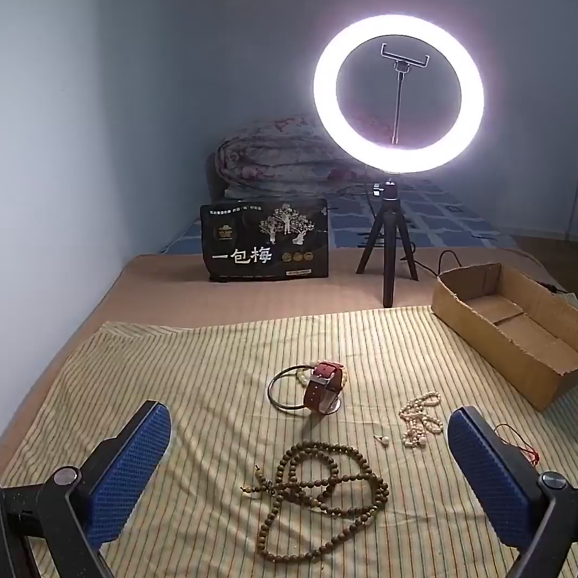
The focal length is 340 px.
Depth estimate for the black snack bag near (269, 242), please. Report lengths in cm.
about 60.7 centimeters

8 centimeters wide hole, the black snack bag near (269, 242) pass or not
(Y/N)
N

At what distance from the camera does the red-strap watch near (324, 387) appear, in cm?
about 33.1 centimeters

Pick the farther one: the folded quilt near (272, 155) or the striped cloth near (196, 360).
the folded quilt

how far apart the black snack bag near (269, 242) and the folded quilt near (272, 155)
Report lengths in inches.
about 29.3 inches

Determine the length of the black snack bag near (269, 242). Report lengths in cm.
about 23.6 centimeters

